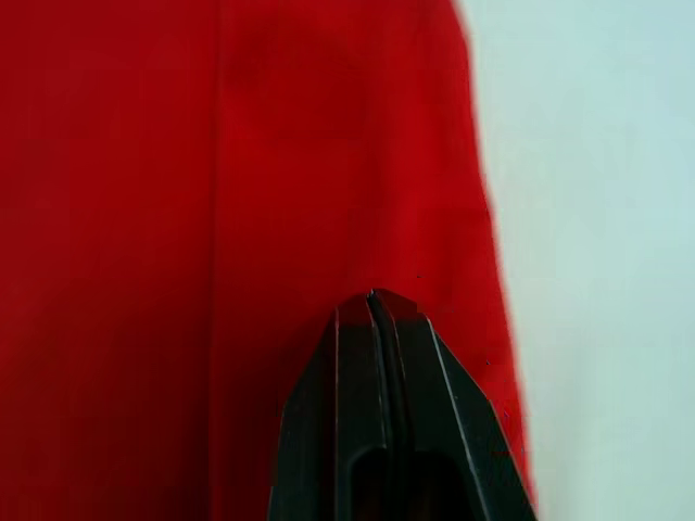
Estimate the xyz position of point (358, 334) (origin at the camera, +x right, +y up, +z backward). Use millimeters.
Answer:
(2, -13, -69)

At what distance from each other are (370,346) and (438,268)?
1.57 inches

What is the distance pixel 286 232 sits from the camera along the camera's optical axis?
0.315ft

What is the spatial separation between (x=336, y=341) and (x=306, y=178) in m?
0.047

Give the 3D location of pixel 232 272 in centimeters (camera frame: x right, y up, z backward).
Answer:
(-2.5, -0.3, -9.1)

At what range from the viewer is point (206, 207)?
0.094m

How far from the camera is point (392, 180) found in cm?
10.3

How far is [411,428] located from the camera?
5.7 cm

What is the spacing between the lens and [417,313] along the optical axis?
0.073 meters

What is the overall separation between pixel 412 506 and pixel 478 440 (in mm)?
13

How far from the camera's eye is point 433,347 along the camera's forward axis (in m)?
0.066

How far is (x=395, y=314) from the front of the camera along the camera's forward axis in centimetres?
7.2

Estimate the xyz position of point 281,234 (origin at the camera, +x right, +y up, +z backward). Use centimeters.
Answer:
(-1.5, 0.5, -9.6)

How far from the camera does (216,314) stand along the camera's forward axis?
0.087 meters

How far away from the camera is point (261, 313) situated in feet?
0.294

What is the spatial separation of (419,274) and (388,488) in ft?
0.170
